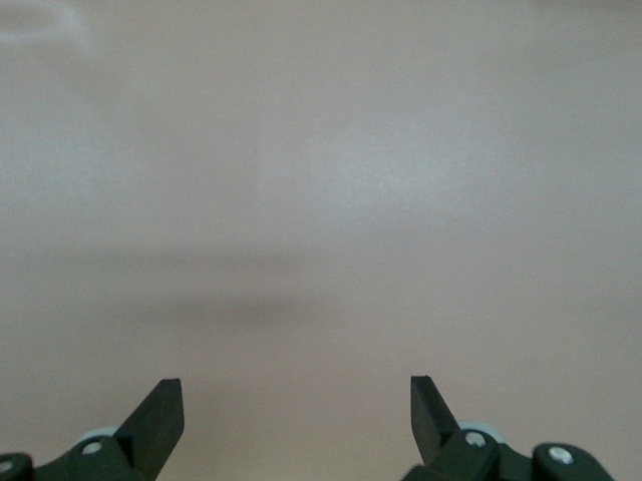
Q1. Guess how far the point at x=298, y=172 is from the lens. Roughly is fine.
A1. 62 centimetres

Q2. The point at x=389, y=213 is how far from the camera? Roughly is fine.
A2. 63 centimetres

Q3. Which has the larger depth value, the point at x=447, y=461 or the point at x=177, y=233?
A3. The point at x=177, y=233

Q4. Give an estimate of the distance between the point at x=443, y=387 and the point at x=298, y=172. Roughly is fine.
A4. 44 centimetres

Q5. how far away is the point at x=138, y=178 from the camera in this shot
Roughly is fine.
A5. 62 centimetres

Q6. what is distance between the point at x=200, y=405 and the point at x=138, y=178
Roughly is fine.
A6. 39 centimetres

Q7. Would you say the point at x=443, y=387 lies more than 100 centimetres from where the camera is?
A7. No

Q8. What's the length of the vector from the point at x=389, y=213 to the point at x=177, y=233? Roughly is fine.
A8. 35 centimetres

